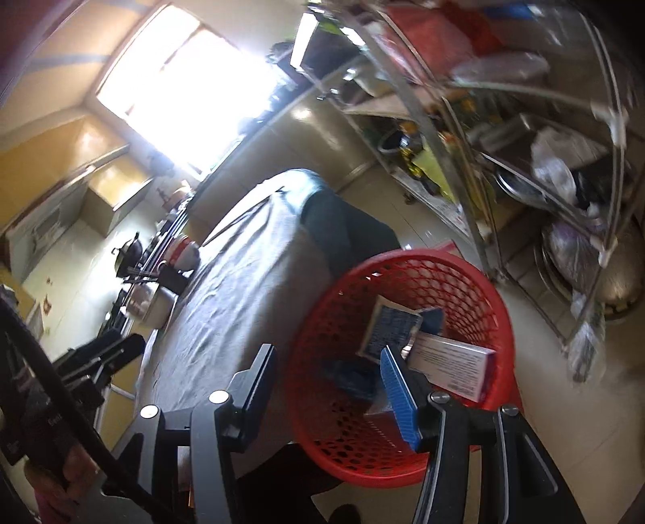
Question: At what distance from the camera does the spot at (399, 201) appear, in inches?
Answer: 47.3 in

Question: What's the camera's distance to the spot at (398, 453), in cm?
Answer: 20.1 cm

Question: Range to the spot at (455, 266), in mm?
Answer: 214 mm

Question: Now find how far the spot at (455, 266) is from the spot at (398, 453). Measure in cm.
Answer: 19.5 cm

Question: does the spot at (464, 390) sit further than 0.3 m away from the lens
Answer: no

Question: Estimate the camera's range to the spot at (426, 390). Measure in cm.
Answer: 7.8 cm

